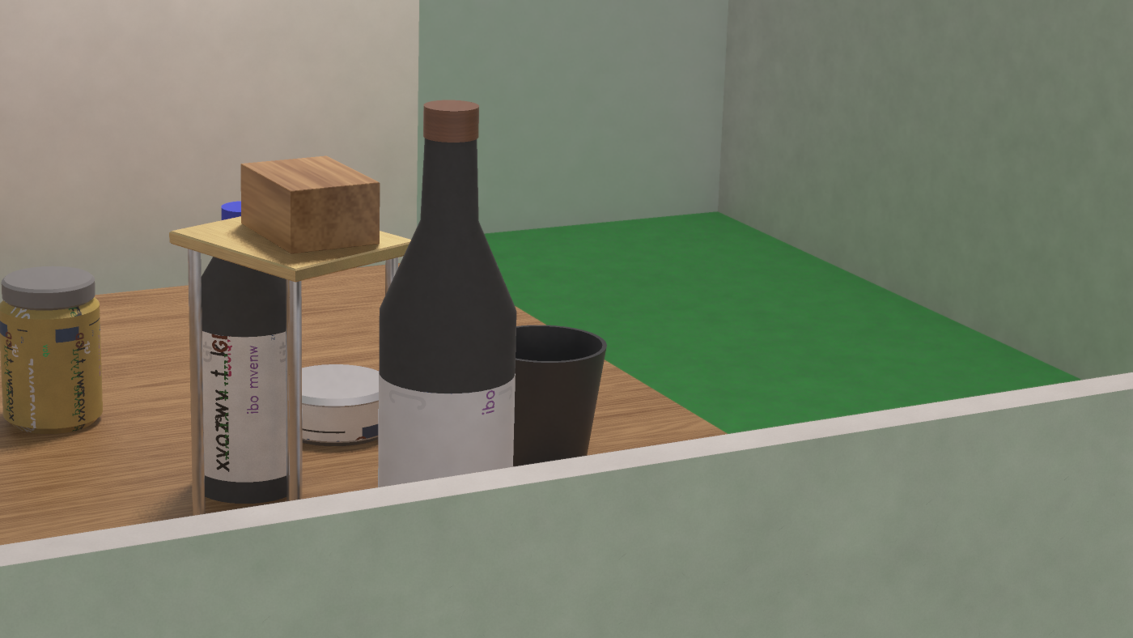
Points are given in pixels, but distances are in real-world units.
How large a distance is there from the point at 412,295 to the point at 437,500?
319 mm

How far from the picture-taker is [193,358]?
4.501 feet

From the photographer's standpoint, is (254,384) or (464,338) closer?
(464,338)

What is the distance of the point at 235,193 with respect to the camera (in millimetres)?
2020

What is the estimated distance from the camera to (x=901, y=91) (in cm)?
506.5

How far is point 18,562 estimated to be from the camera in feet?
2.749

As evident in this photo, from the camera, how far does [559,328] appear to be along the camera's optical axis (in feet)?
5.060

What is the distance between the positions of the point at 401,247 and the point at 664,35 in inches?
172.17

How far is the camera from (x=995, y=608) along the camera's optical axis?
1074mm

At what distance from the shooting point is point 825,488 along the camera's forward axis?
1.006 m

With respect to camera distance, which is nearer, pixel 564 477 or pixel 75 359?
pixel 564 477

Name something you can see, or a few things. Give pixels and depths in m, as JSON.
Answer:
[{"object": "can", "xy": [339, 405], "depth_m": 1.559}, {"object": "cup", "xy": [555, 392], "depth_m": 1.476}]

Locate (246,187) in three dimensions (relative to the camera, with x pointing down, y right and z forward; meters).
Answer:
(-0.079, -0.193, 1.360)

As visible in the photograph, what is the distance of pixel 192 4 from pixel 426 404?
833 mm

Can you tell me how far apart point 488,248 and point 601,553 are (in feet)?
1.028

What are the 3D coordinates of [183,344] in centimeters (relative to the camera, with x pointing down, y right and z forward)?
(2.0, -30.3, 178.3)

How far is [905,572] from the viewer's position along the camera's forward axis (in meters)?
1.042

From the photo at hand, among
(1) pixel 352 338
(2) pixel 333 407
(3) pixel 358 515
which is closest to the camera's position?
(3) pixel 358 515
